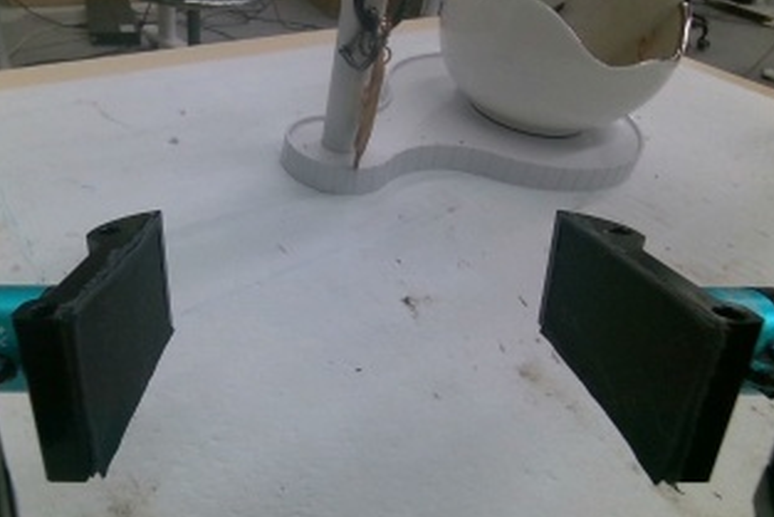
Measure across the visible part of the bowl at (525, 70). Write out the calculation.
Physical size ≈ 12.5 cm
Edge pixels: (442, 19), (662, 85)
Size in pixels = sqrt((662 - 442)^2 + (85 - 19)^2) = 230 px
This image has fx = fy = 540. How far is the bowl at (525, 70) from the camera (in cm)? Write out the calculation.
Distance = focal length * physical size / size in pixels = 540 * 12.5 / 230 = 29.3 cm
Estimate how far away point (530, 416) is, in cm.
18.2
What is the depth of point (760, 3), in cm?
367.4
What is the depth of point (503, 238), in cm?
26.1
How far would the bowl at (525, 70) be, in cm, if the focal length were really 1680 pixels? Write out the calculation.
Distance = focal length * physical size / size in pixels = 1680 * 12.5 / 230 = 91.3 cm
